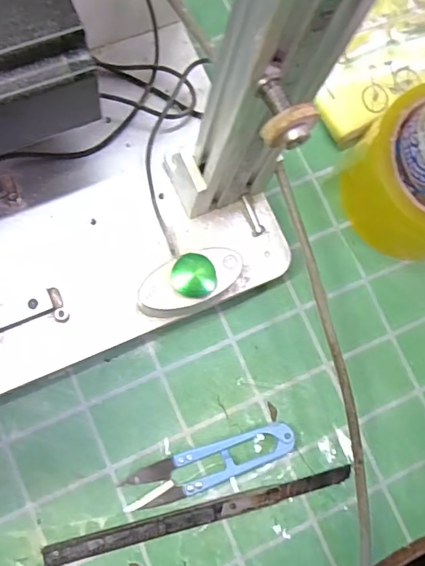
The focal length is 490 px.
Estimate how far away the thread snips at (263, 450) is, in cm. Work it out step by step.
Edges: (121, 486), (292, 430)
True size ≈ 10.4 cm
Apparent size = √((292 − 121)² + (486 − 430)²) = 180 px
Distance = focal length × true size ÷ apparent size = 490 × 10.4 ÷ 180 = 28.3 cm
